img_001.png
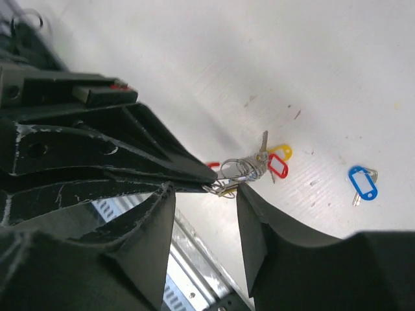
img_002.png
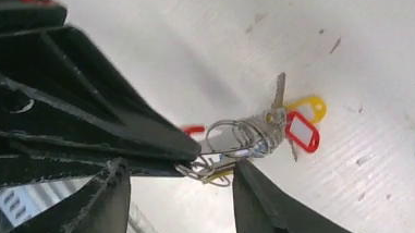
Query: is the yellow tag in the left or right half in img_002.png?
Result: right
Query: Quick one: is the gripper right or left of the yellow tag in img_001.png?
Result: left
